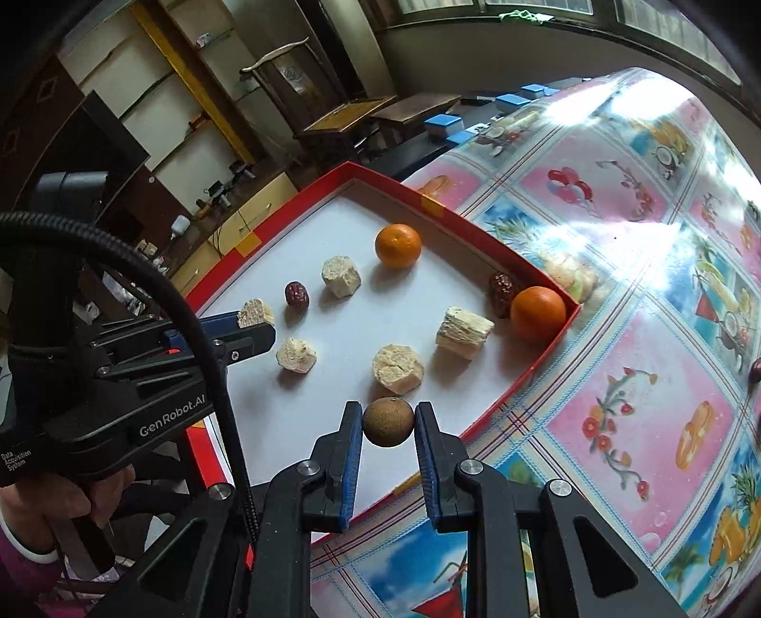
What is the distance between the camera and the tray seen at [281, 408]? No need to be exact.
20 centimeters

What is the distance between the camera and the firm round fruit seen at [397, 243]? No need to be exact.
20 centimeters

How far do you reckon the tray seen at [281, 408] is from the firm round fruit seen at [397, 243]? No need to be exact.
14 centimeters

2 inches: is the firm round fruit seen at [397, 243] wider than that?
no

